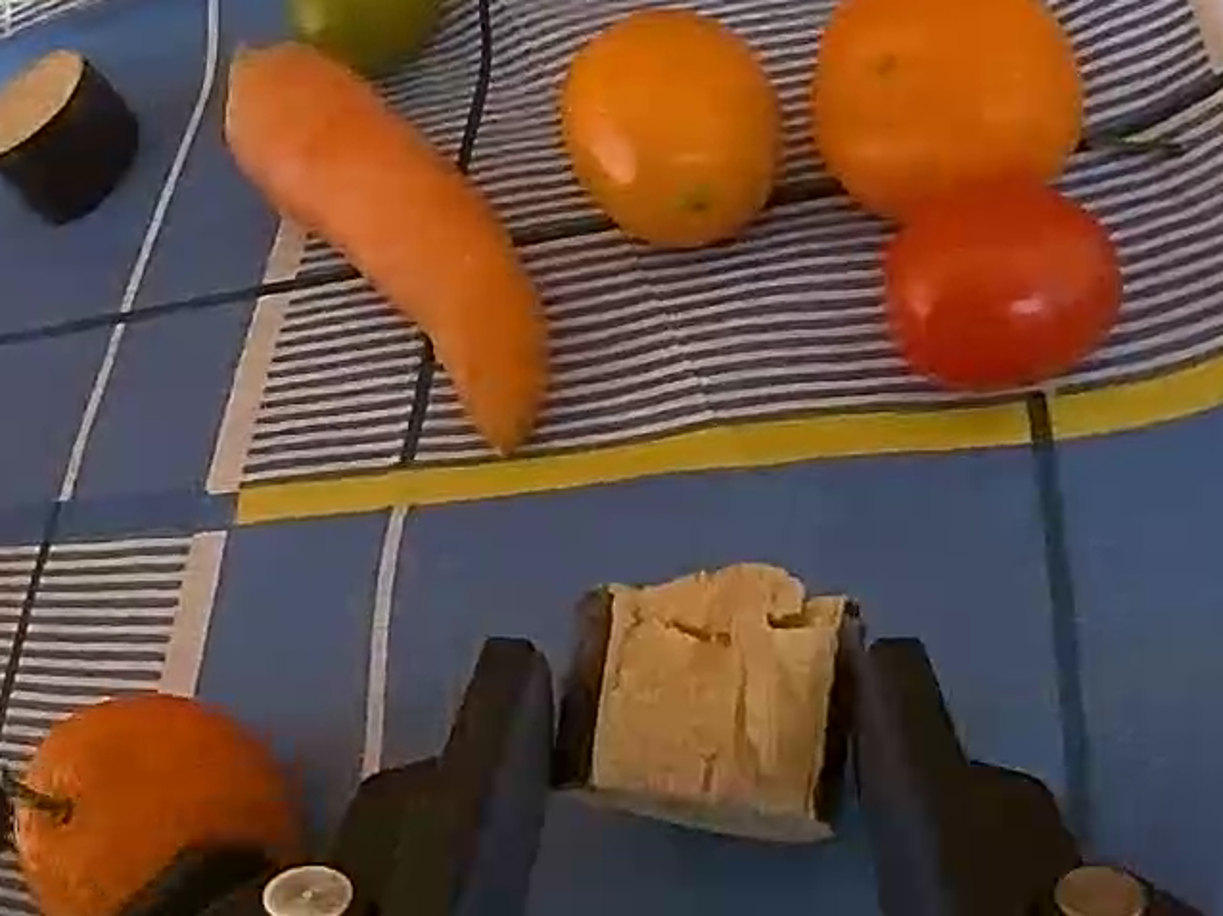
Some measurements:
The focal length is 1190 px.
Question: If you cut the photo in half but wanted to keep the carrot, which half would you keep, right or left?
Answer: Left

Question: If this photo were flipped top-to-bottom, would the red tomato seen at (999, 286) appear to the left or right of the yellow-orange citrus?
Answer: Right

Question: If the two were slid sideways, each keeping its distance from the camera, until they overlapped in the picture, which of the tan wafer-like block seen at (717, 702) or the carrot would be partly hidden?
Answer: The carrot

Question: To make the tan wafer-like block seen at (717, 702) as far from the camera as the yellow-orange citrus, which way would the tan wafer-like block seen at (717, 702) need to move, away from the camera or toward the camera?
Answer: Away from the camera

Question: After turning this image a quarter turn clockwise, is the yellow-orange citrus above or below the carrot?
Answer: Below

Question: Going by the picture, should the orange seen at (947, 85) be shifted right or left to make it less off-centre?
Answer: Left

